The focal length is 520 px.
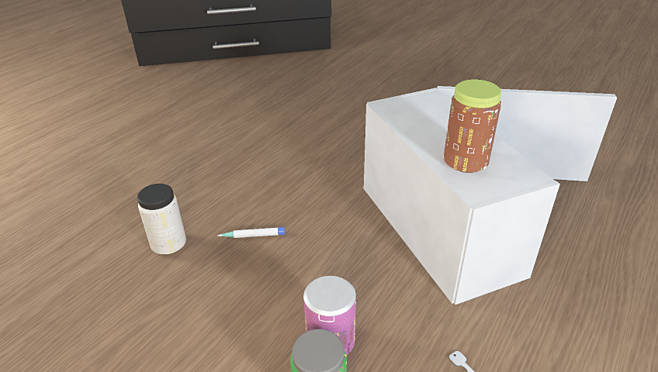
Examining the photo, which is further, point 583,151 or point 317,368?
point 583,151

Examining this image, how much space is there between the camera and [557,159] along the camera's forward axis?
1088mm

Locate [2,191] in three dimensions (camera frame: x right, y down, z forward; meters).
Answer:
(-0.703, 0.013, 1.116)

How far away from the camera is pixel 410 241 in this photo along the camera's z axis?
949 millimetres

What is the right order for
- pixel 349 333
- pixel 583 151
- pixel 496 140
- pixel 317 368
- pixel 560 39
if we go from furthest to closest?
pixel 560 39, pixel 583 151, pixel 496 140, pixel 349 333, pixel 317 368

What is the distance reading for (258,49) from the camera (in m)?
1.657

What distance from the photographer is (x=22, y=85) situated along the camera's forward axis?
1.532 metres

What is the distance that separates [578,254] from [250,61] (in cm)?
112.5

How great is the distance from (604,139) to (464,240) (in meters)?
0.695

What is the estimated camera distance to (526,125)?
105.1 cm

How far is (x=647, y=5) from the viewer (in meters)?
2.023

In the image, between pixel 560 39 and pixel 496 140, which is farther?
pixel 560 39

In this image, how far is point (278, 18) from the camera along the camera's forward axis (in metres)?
1.590

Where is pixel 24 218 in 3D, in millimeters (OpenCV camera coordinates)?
(-613, 66, 1043)

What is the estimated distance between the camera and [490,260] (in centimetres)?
81.8

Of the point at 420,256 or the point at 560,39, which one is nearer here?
the point at 420,256

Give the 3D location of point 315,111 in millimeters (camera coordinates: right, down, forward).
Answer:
(-36, -197, 1378)

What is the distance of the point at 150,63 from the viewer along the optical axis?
1614mm

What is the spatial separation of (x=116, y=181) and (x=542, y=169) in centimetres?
92.5

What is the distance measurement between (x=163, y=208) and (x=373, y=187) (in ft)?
1.344

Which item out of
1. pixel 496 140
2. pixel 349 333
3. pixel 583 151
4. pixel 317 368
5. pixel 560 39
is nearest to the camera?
pixel 317 368

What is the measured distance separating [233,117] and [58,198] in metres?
0.467

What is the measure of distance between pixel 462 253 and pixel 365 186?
1.134 feet
